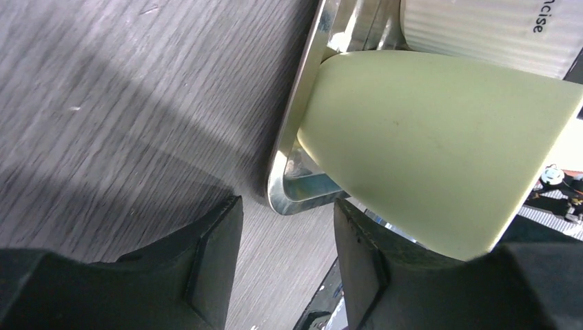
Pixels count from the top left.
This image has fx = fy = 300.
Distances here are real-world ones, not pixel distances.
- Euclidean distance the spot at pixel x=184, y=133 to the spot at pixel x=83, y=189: 3.7 cm
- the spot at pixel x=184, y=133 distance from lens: 11.0 cm
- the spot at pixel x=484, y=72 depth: 11.0 cm
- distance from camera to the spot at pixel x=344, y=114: 12.9 cm
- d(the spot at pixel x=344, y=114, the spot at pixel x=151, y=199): 8.5 cm
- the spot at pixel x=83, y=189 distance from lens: 9.1 cm
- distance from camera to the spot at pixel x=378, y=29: 18.0 cm
